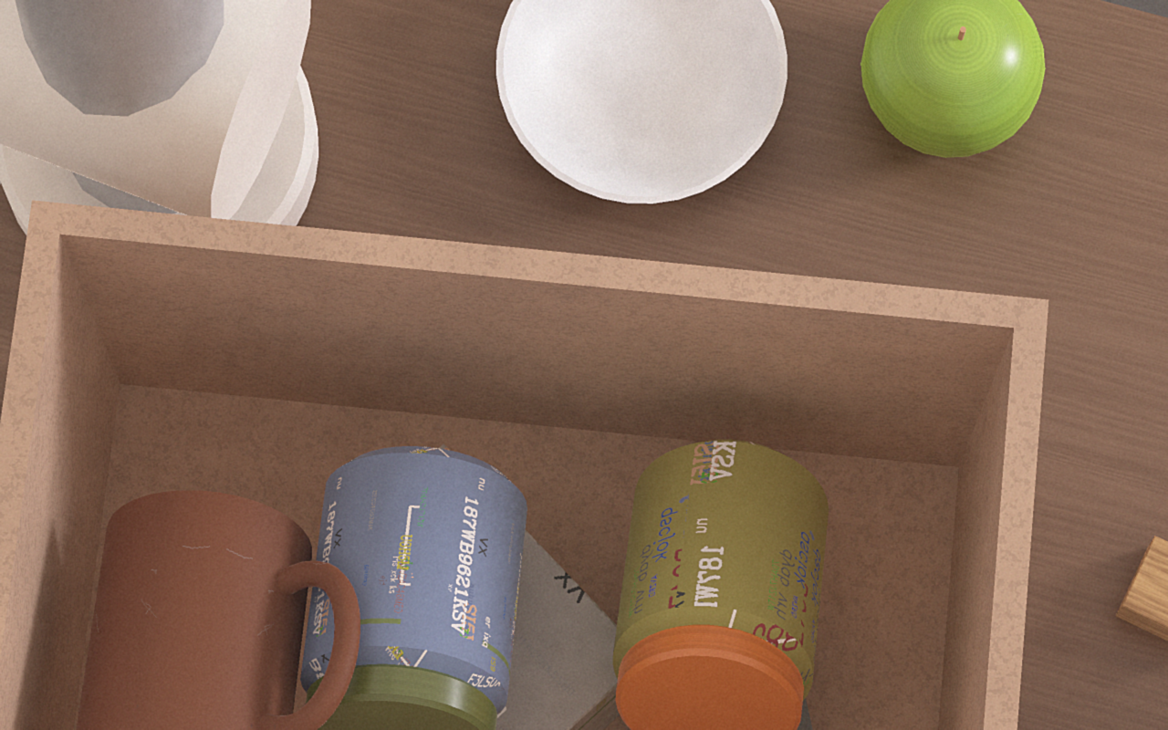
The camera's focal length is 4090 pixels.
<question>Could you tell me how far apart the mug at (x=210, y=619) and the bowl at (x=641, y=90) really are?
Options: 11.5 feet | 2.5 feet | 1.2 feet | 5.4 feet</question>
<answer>1.2 feet</answer>
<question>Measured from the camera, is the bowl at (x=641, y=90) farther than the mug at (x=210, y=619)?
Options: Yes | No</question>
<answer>Yes</answer>
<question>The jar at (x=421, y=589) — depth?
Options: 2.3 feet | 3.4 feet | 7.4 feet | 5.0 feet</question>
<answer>5.0 feet</answer>
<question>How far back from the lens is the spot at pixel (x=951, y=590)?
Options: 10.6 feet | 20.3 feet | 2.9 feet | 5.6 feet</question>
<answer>5.6 feet</answer>
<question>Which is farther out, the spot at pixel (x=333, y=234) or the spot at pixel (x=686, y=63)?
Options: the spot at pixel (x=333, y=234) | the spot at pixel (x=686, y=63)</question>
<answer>the spot at pixel (x=686, y=63)</answer>
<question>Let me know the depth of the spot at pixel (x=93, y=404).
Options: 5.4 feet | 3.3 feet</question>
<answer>5.4 feet</answer>
